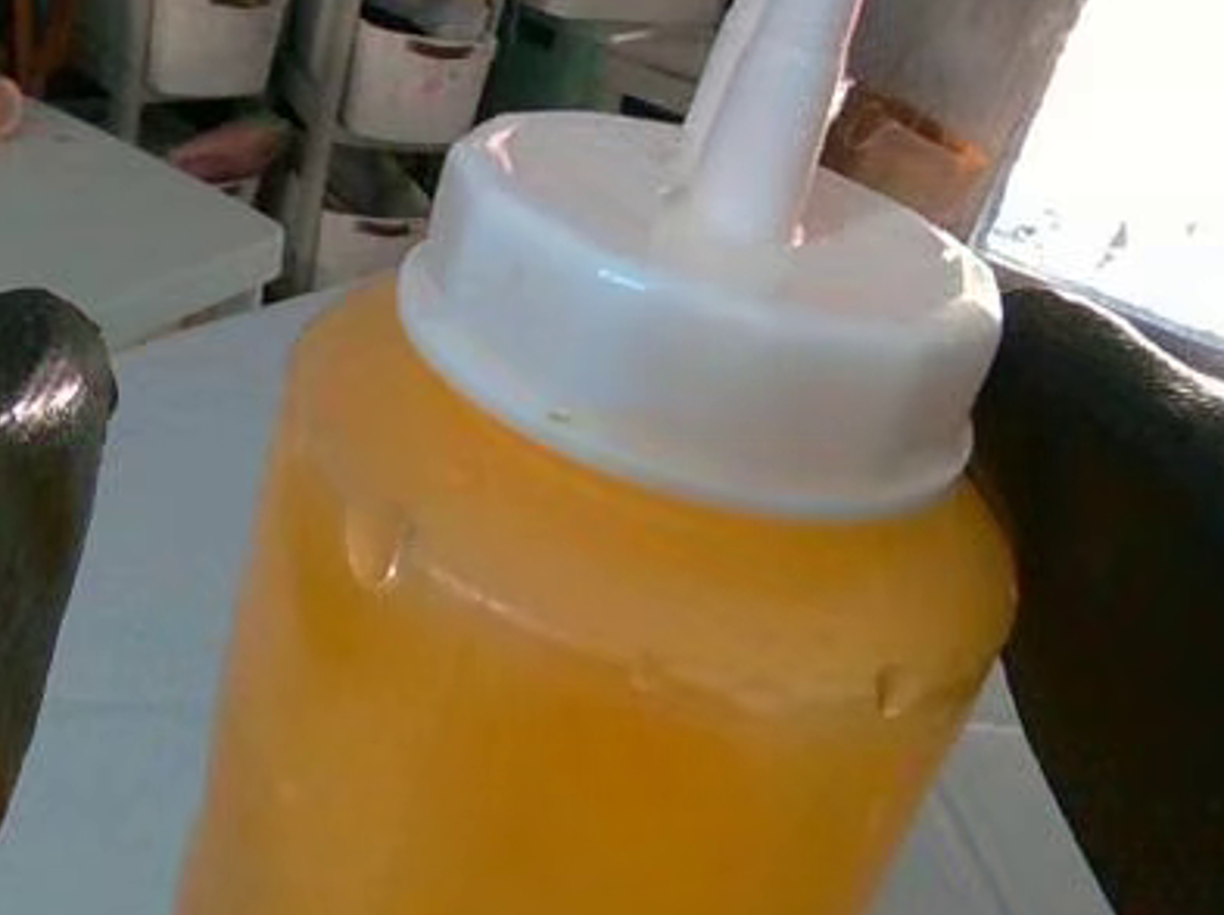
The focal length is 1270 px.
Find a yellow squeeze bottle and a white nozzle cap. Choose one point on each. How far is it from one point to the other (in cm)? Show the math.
Yellow squeeze bottle: at (627, 592), depth ~ 6.6 cm
White nozzle cap: at (733, 328), depth ~ 6.4 cm
Gap across the image ~ 1.5 cm
Depth gap = 6.6 - 6.4 = 0.2 cm
Total distance = sqrt(gap across the image**2 + depth gap**2) = sqrt(1.5**2 + 0.2**2) = 1.5 cm
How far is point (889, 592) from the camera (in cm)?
7.0
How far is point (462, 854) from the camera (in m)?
0.078
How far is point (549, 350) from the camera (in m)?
0.068
